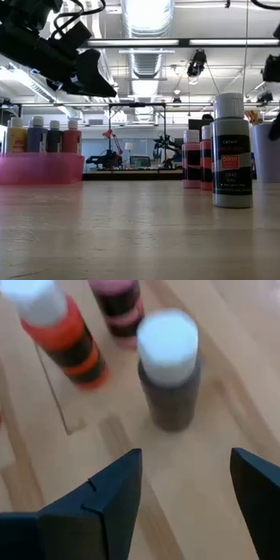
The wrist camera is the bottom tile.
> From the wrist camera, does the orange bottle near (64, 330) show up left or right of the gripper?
left
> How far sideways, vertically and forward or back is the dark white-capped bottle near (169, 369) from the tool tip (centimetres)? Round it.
1 cm to the left, 4 cm up and 1 cm forward
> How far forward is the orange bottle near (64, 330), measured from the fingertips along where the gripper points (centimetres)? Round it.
~6 cm
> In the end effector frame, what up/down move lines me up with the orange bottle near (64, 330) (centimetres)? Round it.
5 cm up
